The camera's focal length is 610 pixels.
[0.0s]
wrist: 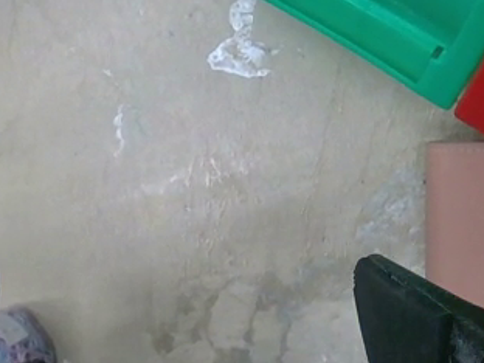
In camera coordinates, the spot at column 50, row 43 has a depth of thirty-five centimetres.
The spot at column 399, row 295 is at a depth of twelve centimetres.
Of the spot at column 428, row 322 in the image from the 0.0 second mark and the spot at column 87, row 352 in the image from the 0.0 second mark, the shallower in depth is the spot at column 428, row 322 in the image from the 0.0 second mark.
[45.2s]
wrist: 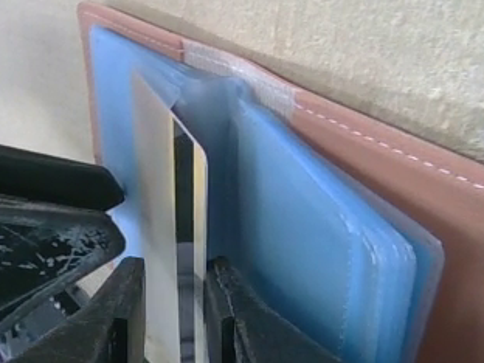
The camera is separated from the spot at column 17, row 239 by fifteen centimetres.
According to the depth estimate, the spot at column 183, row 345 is sixteen centimetres from the camera.
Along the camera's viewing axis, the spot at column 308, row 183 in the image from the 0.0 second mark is thirty centimetres out.
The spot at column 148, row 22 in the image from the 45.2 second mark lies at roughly seventeen centimetres from the camera.
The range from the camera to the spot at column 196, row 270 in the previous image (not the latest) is thirty-three centimetres.
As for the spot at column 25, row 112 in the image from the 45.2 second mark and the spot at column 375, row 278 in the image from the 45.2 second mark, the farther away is the spot at column 25, row 112 in the image from the 45.2 second mark.
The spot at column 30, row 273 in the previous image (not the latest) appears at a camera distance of thirty-nine centimetres.
